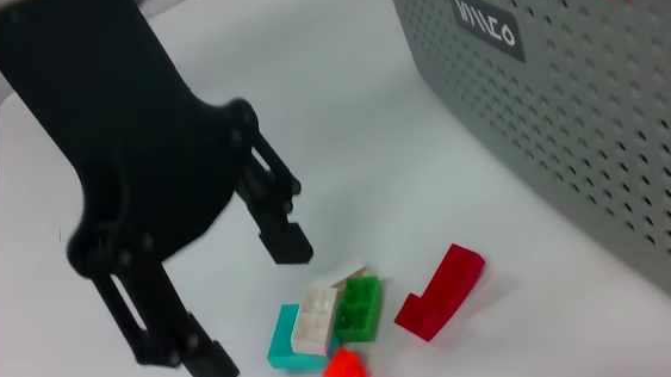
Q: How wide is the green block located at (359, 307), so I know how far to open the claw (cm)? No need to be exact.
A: Around 2 centimeters across.
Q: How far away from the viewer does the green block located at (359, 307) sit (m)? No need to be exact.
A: Its depth is about 0.34 meters.
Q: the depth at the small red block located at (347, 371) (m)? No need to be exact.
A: It's 0.31 meters away.
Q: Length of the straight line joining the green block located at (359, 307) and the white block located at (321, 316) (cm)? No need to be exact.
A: 2 centimeters or so.
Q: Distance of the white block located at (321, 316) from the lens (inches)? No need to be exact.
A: Approximately 13 inches.
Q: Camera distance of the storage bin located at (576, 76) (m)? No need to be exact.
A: I'd estimate 0.26 meters.
